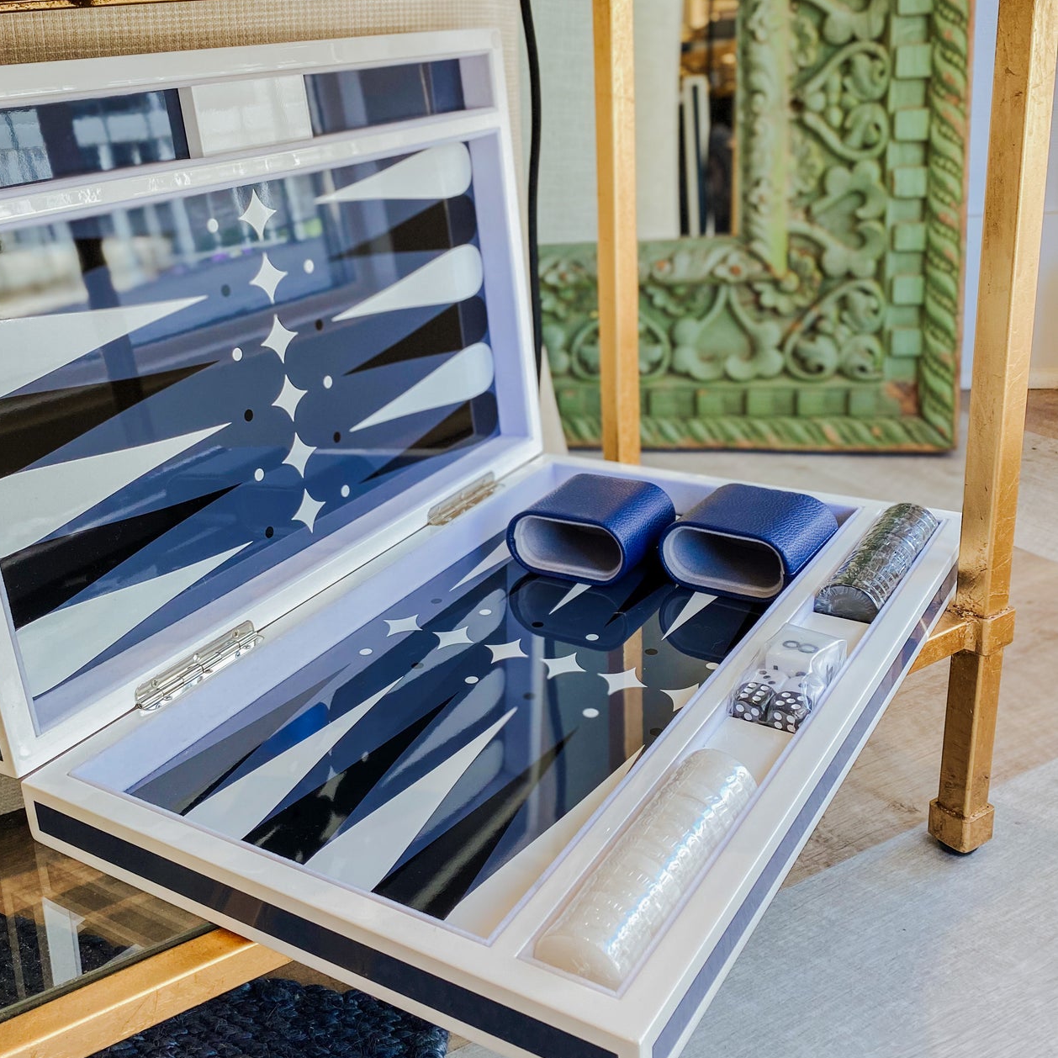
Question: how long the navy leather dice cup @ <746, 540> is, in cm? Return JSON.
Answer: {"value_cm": 8.1}

